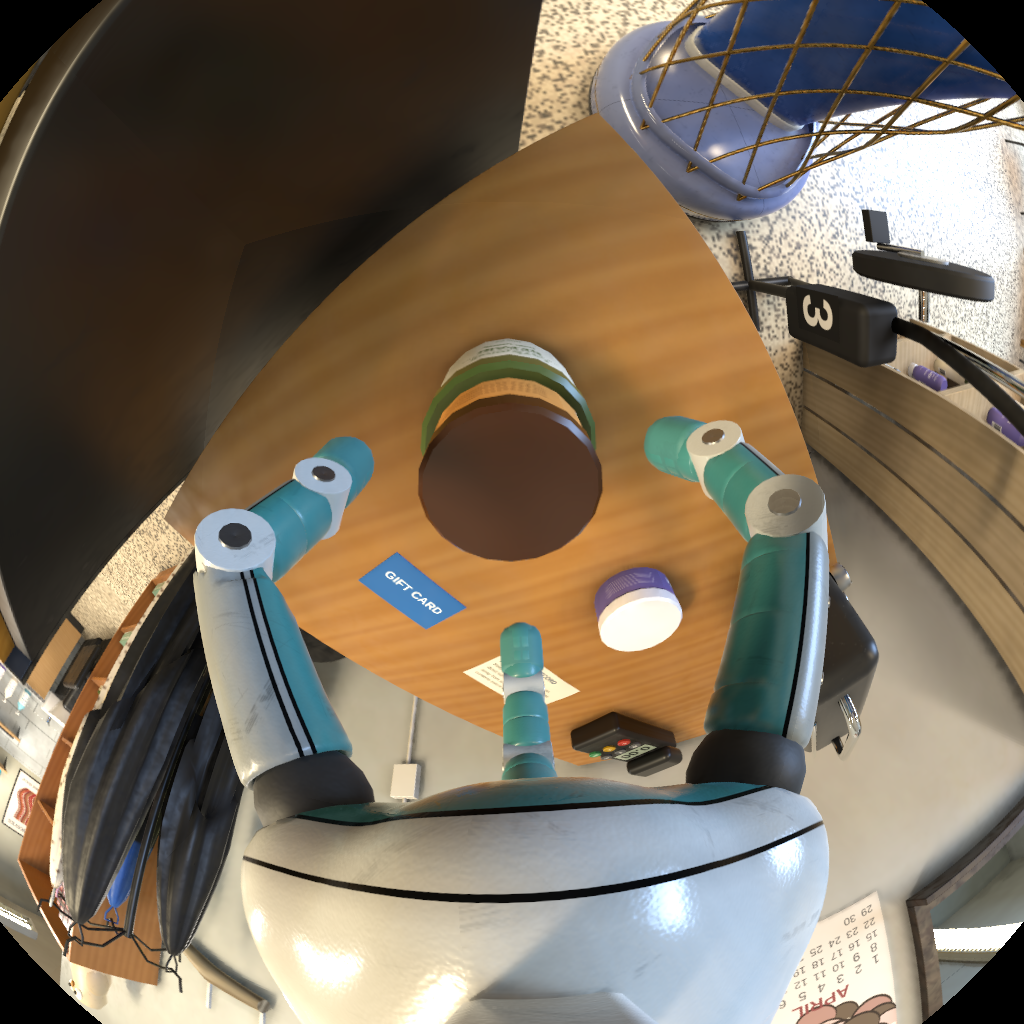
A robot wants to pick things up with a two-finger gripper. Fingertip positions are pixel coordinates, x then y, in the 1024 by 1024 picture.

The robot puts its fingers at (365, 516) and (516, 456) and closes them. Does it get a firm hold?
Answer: No

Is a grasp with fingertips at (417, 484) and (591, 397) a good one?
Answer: Yes

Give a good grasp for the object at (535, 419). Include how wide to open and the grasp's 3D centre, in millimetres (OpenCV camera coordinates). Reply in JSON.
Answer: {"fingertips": [[410, 460], [605, 453]], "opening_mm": 90, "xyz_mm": [-2, -25, 177]}

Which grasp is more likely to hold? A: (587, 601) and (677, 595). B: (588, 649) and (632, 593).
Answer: A

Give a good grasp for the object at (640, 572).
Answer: [[587, 616], [680, 583]]

